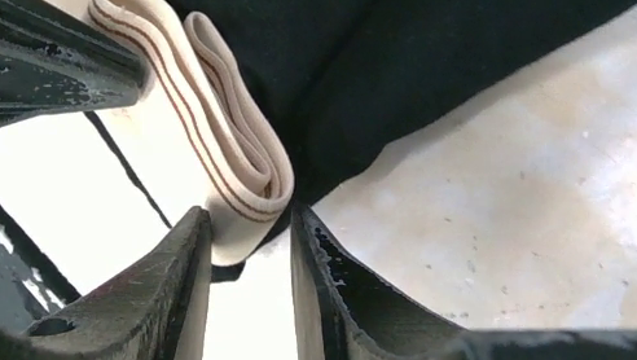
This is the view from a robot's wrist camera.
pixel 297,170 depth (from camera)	6.0 in
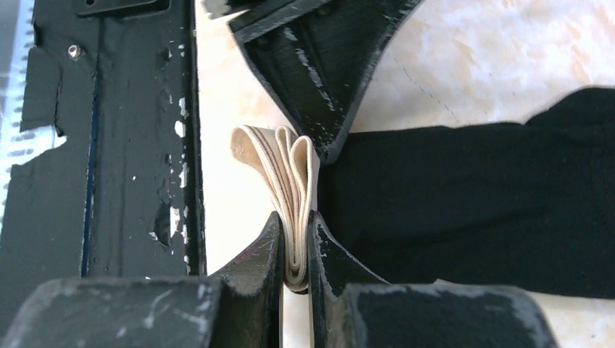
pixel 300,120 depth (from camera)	6.4 in
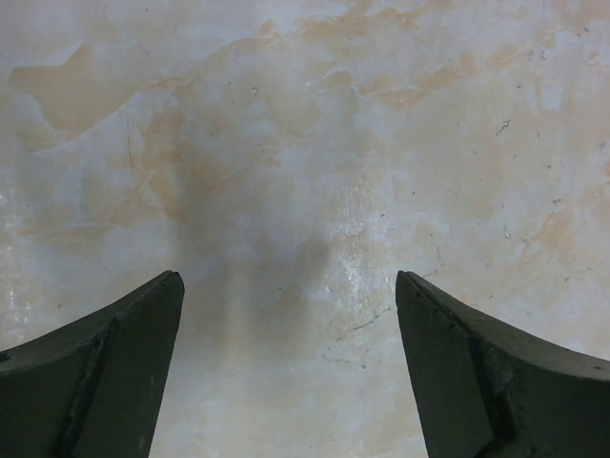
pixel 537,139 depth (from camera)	8.2 in
